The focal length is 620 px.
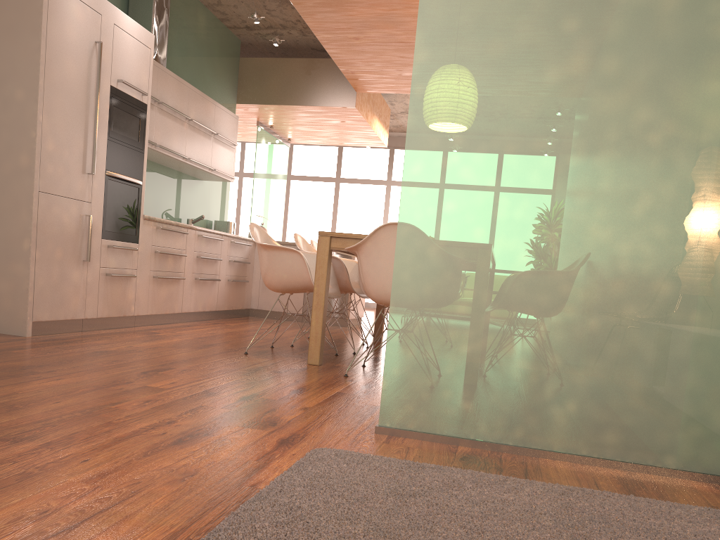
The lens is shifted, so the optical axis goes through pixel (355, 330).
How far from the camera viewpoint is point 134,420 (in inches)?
82.8

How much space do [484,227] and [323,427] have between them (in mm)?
903

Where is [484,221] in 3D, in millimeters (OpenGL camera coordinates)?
(436, 368, -2104)

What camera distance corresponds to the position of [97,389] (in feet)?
8.27

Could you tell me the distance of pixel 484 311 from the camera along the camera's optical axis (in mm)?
2120

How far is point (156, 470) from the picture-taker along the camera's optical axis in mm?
1614

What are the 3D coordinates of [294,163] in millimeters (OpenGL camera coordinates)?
(-1200, 3313, -12326)

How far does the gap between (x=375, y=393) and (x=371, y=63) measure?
4627mm

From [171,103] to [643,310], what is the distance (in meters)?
5.00

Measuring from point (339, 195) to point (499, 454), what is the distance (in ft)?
34.6

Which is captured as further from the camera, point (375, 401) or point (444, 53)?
point (375, 401)

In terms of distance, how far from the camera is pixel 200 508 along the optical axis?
1389 millimetres

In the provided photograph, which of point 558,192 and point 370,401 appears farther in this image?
point 370,401

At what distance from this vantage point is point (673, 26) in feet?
6.35

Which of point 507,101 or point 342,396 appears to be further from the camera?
point 342,396

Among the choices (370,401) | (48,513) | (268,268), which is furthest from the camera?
(268,268)

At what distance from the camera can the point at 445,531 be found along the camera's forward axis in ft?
4.35

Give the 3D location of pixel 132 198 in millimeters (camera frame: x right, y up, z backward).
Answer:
(-1713, 1012, -4770)

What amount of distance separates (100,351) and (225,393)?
1.23 m

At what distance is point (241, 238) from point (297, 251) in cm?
312

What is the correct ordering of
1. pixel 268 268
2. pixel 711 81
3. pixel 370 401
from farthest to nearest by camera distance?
pixel 268 268 > pixel 370 401 > pixel 711 81

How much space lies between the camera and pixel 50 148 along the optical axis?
12.7 feet

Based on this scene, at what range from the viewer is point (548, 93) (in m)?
2.03
